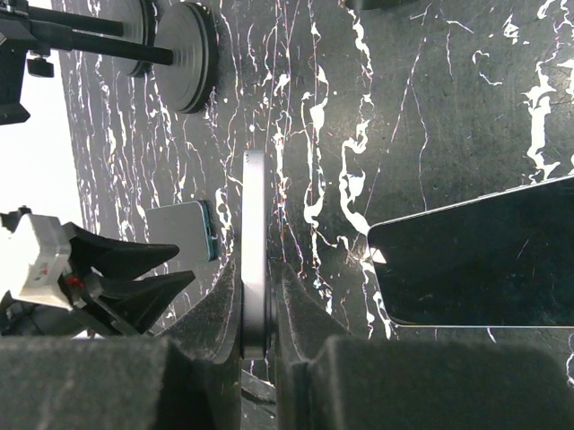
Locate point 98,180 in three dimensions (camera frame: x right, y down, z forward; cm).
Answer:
(-34.7, -6.4, 69.2)

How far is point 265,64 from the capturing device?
331 millimetres

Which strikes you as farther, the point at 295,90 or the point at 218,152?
the point at 218,152

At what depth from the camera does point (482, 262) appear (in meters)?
0.219

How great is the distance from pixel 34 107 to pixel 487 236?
888 mm

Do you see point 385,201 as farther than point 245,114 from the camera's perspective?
No

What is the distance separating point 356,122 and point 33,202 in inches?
30.68

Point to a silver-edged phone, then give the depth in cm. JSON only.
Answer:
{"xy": [254, 206], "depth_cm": 12.3}

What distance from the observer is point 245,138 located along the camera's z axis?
1.201 feet

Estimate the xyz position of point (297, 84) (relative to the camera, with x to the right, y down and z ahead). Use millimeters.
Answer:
(8, -103, 309)

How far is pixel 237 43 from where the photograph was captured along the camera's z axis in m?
0.355

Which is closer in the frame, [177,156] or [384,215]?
[384,215]

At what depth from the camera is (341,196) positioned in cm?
29.3

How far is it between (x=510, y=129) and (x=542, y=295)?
86 millimetres

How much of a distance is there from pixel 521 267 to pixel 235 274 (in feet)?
0.529

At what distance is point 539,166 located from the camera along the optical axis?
0.655ft

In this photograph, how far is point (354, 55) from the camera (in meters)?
0.267

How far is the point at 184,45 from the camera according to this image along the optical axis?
1.255 feet
